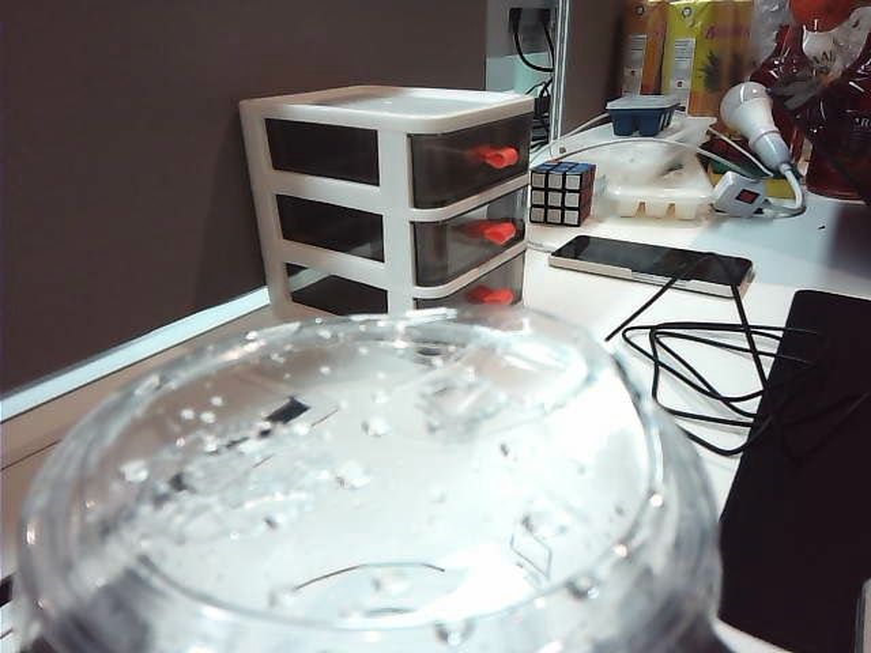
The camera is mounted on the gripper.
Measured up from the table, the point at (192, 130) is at 14.3 cm.
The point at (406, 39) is 18.8 cm above the table.
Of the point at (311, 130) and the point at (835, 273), the point at (311, 130) is higher.
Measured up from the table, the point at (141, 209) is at 10.2 cm.
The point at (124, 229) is 9.2 cm above the table.
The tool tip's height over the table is 12.9 cm.
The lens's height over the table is 20.5 cm.
